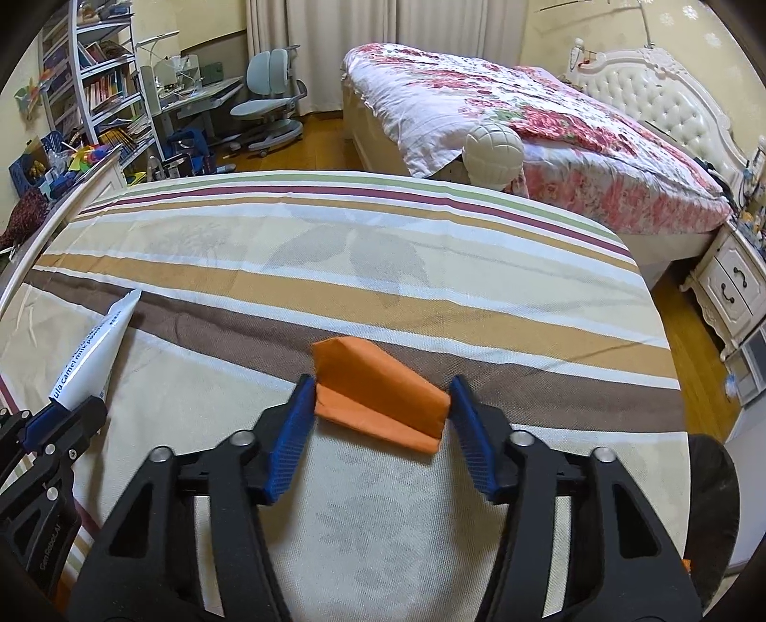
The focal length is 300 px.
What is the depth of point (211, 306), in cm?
15.0
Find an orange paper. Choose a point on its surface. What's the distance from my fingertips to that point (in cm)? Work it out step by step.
Where the fingertips would meet: at (386, 390), depth ≈ 12.9 cm
Orange paper: at (378, 392), depth ≈ 10.8 cm
Forward = object depth − fingertip depth = 10.8 − 12.9 = -2.1 cm
Right of the fingertips ≈ -0.3 cm
Down from the fingertips ≈ -0.5 cm
Total distance = √(forward² + right² + down²) = √((-2.1)² + (-0.3)² + (-0.5)²) = 2.2 cm
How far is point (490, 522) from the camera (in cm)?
8.7
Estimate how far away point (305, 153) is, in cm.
173.6
